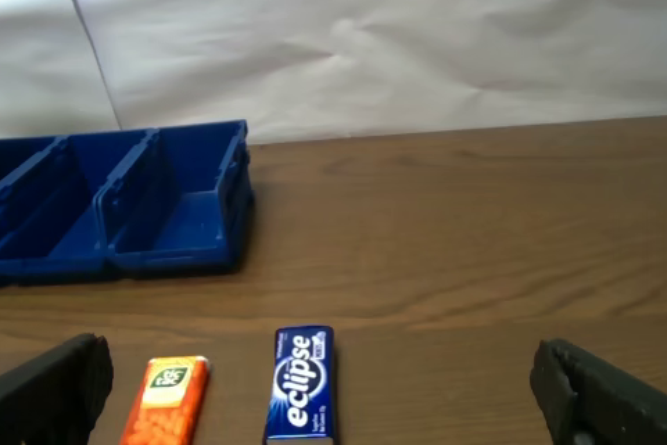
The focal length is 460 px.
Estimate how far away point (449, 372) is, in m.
0.287
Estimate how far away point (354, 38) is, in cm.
52.5
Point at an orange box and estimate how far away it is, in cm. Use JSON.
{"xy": [164, 416], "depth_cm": 25.6}
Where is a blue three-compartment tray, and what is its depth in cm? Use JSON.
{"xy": [43, 208], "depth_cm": 42.3}
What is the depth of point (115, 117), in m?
0.579
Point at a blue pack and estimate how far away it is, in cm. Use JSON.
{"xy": [302, 395], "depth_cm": 25.8}
